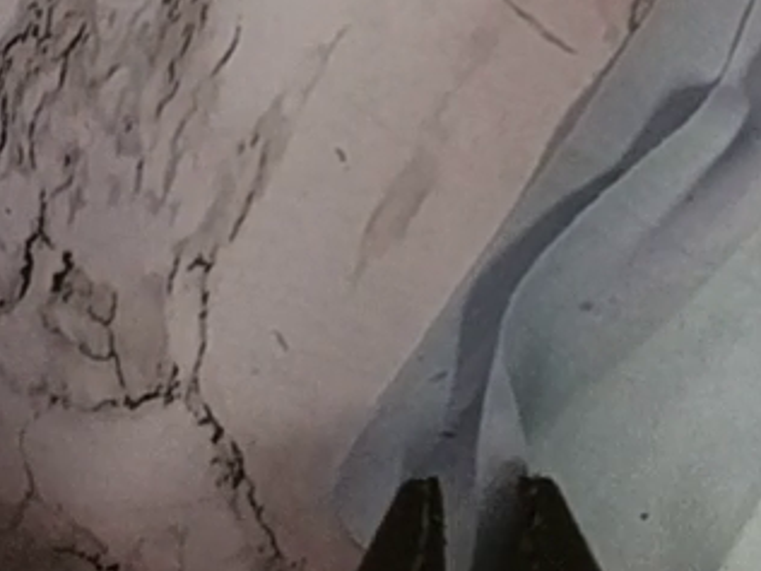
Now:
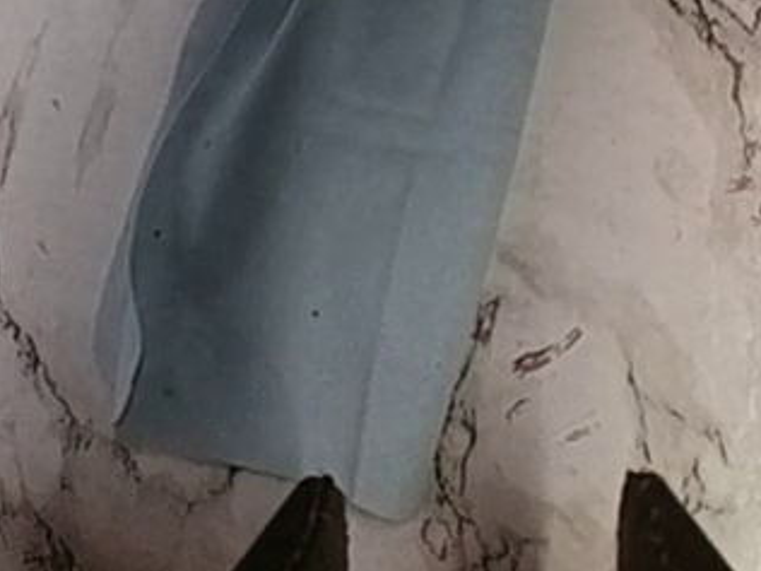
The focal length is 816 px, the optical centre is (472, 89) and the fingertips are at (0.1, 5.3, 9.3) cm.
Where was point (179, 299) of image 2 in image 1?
[474, 464]
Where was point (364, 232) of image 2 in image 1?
[735, 443]
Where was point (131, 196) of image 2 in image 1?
[434, 318]
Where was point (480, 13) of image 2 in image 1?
out of view
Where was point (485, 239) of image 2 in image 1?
out of view
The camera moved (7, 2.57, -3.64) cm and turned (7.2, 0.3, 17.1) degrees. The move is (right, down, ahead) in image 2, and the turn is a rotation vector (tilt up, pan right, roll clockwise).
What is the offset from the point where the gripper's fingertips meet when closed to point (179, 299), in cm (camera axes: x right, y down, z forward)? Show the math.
Match in image 1: (474, 464)
Lens distortion: large, but it has little effect on this depth
Corrected for the turn = (474, 464) rotated by (-7.2, -0.3, -17.1) degrees = (603, 577)
Parallax in x = 603 − 179 = 424 px
Pixels from centre = 603 − 472 = 131 px
Depth = (focal length × move right − pixels from centre × move ahead) / parallax = (816 × 7 − 131 × (-3.64)) / 424 = (5712 − (-476.84)) / 424 = 6188.84 / 424 = 14.6 cm
Right of the camera ≈ -5.6 cm
Down from the camera ≈ 4.0 cm
From the fingertips = (right, down, depth) − fingertips = (-5.6, 4.0, 14.6) − (0.1, 5.3, 9.3) = (-5.7, -1.3, 5.3) cm
Between the fingers? no
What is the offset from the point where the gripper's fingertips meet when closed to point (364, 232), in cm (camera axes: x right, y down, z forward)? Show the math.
Match in image 1: (735, 443)
Lens distortion: large, but it has little effect on this depth
Corrected for the turn = (735, 443) rotated by (-7.2, -0.3, -17.1) degrees = (859, 469)
Parallax in x = 859 − 364 = 495 px
Pixels from centre = 859 − 472 = 387 px
Depth = (focal length × move right − pixels from centre × move ahead) / parallax = (816 × 7 − 387 × (-3.64)) / 495 = (5712 − (-1408.68)) / 495 = 7120.68 / 495 = 14.4 cm
Right of the camera = (x − centre x) × depth / focal length = (364 − 472) × 14.4 / 816 = -1.9 cm
Down from the camera = (y − centre y) × depth / focal length = (232 − 89) × 14.4 / 816 = 2.5 cm
From the fingertips = (right, down, depth) − fingertips = (-1.9, 2.5, 14.4) − (0.1, 5.3, 9.3) = (-2.0, -2.8, 5.1) cm
Between the fingers? no
